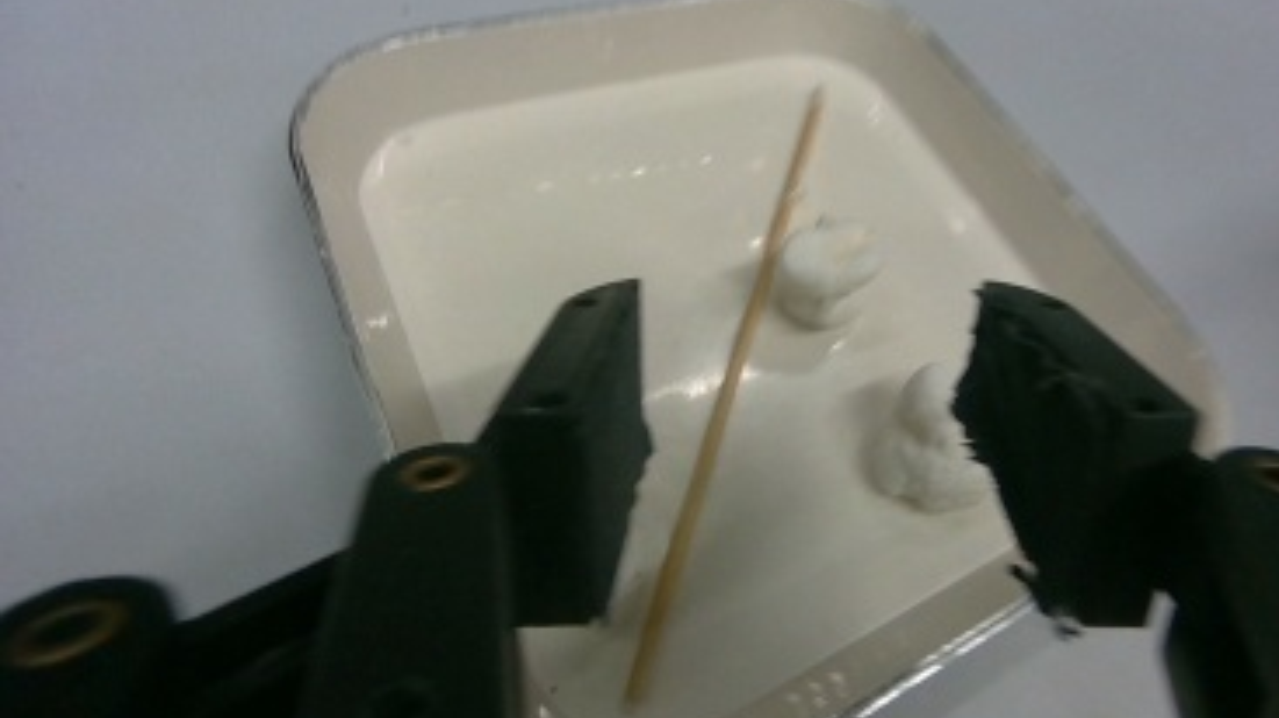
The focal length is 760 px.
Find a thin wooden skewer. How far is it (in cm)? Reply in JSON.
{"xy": [681, 545], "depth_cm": 12.9}
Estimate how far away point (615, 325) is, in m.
0.091
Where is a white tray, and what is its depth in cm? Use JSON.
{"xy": [541, 155], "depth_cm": 17.0}
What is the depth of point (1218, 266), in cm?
19.9
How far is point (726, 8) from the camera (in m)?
0.190
